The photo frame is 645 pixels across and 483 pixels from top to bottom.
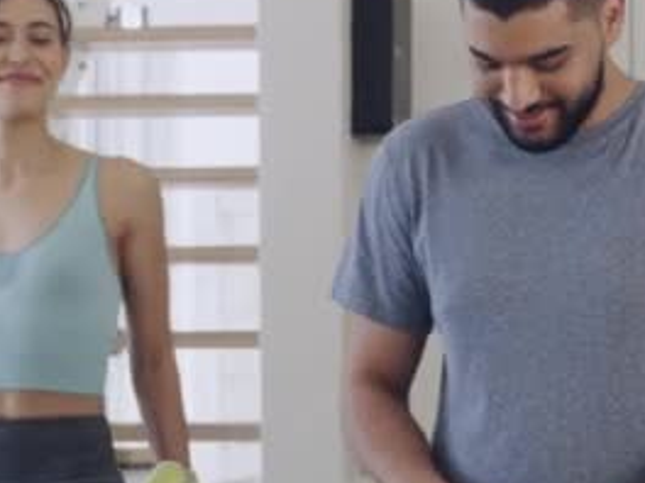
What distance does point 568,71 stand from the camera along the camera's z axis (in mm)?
2499

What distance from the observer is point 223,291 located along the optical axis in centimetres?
765

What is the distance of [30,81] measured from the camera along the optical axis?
3463mm

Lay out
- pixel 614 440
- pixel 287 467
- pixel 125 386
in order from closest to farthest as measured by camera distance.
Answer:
pixel 614 440 → pixel 287 467 → pixel 125 386

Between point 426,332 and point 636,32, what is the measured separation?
1.62 m

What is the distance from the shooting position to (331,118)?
4.16 meters

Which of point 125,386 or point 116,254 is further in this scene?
point 125,386

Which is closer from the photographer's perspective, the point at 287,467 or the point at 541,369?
the point at 541,369

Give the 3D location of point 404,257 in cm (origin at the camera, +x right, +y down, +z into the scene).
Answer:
(10, 2, 272)

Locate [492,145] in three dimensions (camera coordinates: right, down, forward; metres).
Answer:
(0.19, -0.11, 2.64)

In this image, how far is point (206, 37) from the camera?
608 cm

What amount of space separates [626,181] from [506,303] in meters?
0.19

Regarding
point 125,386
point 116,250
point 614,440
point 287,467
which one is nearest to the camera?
point 614,440

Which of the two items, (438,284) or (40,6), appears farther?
(40,6)

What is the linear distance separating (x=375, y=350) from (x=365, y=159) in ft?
5.18

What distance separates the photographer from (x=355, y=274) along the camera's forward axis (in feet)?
9.05

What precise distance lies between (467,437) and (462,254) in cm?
21

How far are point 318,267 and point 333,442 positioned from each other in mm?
313

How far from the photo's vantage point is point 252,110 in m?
5.95

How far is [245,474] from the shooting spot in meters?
6.52

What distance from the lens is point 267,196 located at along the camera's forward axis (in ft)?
13.7

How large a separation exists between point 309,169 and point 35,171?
2.68ft

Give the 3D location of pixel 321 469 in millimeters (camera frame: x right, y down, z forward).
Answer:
(-2, 404, 4137)
